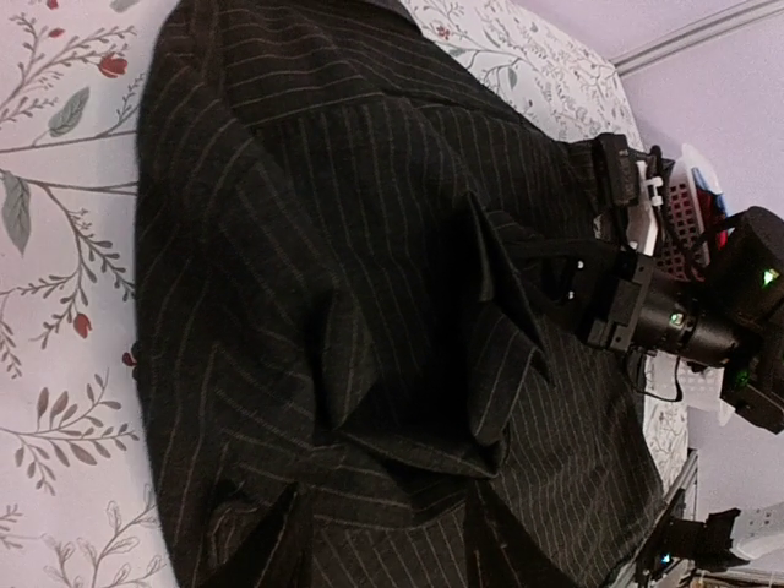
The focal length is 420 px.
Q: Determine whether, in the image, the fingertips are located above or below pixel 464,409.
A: In the image, the fingertips are below pixel 464,409.
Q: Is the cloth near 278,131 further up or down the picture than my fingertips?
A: The cloth near 278,131 is further up in the picture.
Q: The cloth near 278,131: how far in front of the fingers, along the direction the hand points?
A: It's 14.8 centimeters.
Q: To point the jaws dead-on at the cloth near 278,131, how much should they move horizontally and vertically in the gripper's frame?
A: Move the gripper 5.6 centimeters left and 7.4 centimeters up.
